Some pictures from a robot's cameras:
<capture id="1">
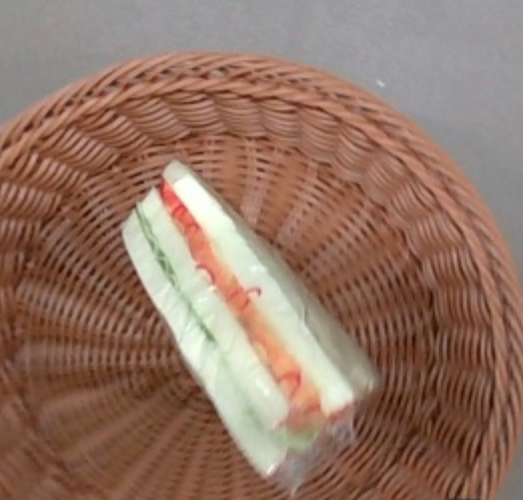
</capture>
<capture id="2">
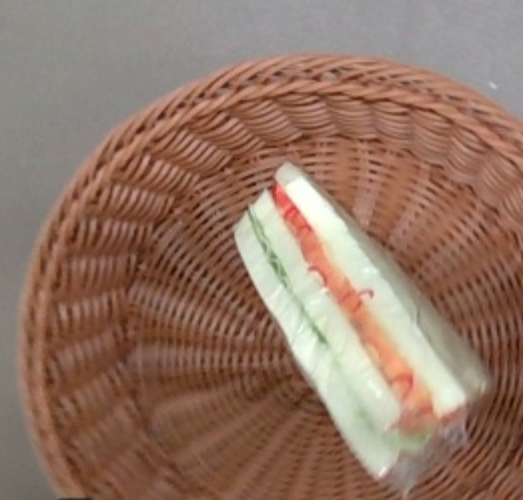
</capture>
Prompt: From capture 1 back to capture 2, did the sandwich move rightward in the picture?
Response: yes

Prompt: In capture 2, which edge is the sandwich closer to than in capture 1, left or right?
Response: right

